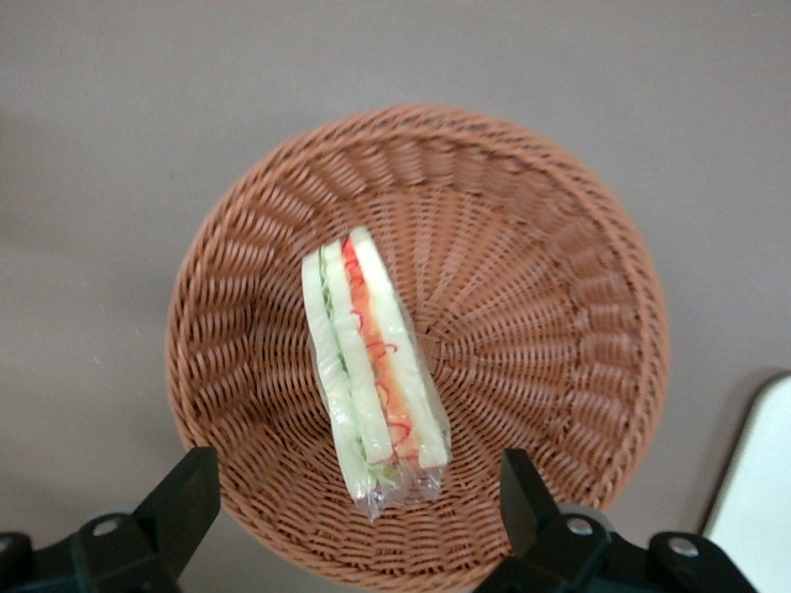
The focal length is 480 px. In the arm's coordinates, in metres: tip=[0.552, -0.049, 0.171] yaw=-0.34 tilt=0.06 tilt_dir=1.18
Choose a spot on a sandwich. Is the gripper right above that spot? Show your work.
Sandwich: at (372, 358)
Spot straight below the gripper: (371, 403)
Gap right in the image ≈ 0.000 m
Gap up in the image ≈ 0.018 m
Image right, in the arm's axes = (cos(yaw), sin(yaw)) = (cos(-0.34), sin(-0.34)) = (0.943, -0.333)
Image up, in the arm's axes = (-sin(yaw), cos(yaw)) = (0.333, 0.943)
Move = gap right · image right + gap up · image up = 0.000 · (0.943, -0.333) + 0.018 · (0.333, 0.943) = (0.006, 0.017) m
New position = tip + move = (0.552, -0.049) + (0.006, 0.017) = (0.558, -0.032) m
Distance to move = √(0.006² + 0.017²) = 0.018 m
Lined up (within 0.02 m)? 0.018 < 0.02, so yes
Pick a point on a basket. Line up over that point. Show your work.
Basket: at (544, 310)
Spot straight below the gripper: (371, 403)
Gap right in the image ≈ 0.110 m
Gap up in the image ≈ 0.029 m
Image right, in the arm's axes = (cos(yaw), sin(yaw)) = (cos(-0.34), sin(-0.34)) = (0.943, -0.333)
Image up, in the arm's axes = (-sin(yaw), cos(yaw)) = (0.333, 0.943)
Move = gap right · image right + gap up · image up = 0.110 · (0.943, -0.333) + 0.029 · (0.333, 0.943) = (0.113, -0.009) m
New position = tip + move = (0.552, -0.049) + (0.113, -0.009) = (0.665, -0.058) m
Distance to move = √(0.113² + (-0.009)²) = 0.113 m
Already lined up (within 0.02 m)? 0.113 ≥ 0.02, so no
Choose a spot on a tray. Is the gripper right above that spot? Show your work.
Tray: at (760, 496)
Spot straight below the gripper: (371, 403)
Gap right in the image ≈ 0.277 m
Gap up in the image ≈ -0.111 m
Image right, in the arm's axes = (cos(yaw), sin(yaw)) = (cos(-0.34), sin(-0.34)) = (0.943, -0.333)
Image up, in the arm's axes = (-sin(yaw), cos(yaw)) = (0.333, 0.943)
Move = gap right · image right + gap up · image up = 0.277 · (0.943, -0.333) + (-0.111) · (0.333, 0.943) = (0.224, -0.197) m
New position = tip + move = (0.552, -0.049) + (0.224, -0.197) = (0.776, -0.246) m
Distance to move = √(0.224² + (-0.197)²) = 0.298 m
Lined up (within 0.02 m)? 0.298 ≥ 0.02, so no
